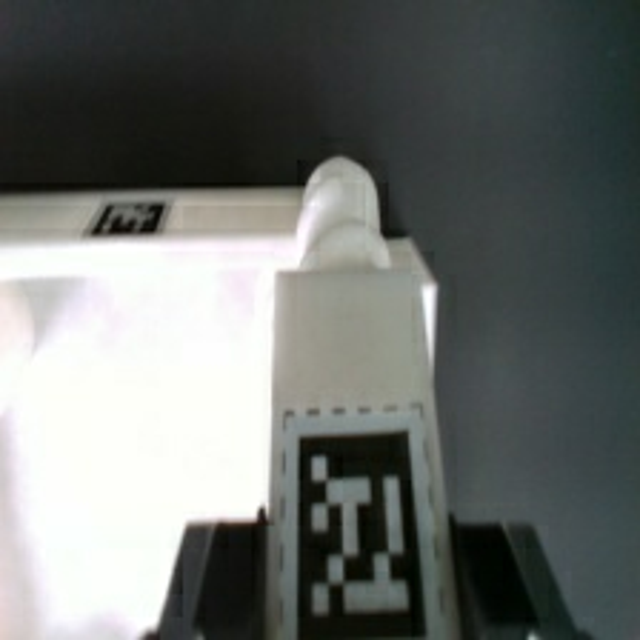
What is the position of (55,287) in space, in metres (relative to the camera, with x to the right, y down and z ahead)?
(-0.098, -0.006, 0.165)

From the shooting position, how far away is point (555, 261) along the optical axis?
192 mm

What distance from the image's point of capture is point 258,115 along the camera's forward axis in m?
0.163

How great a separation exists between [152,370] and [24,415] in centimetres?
5.0

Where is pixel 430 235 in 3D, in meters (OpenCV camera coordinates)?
(0.043, -0.018, 0.183)

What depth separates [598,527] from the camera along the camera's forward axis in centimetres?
22.7

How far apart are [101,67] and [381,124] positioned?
9.8 cm

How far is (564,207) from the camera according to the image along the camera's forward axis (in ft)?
0.615

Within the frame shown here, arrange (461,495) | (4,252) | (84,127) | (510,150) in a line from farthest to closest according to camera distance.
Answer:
(461,495), (510,150), (84,127), (4,252)

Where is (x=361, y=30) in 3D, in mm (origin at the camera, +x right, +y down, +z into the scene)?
(13, -57, 162)

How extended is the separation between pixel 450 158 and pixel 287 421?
12.2 cm

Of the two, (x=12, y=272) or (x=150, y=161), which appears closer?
(x=12, y=272)

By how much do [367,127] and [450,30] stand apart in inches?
1.40

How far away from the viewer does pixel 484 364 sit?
0.199m

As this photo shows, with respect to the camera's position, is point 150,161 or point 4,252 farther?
point 150,161

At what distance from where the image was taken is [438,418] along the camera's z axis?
201 millimetres

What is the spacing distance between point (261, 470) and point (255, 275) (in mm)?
49

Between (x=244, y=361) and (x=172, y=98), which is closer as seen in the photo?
(x=172, y=98)

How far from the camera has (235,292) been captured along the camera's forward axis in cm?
17.4

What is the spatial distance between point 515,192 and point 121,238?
5.81 inches

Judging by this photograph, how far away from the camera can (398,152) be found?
173mm

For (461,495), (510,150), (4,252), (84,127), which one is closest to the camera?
(4,252)

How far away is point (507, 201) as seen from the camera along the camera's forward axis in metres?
0.184
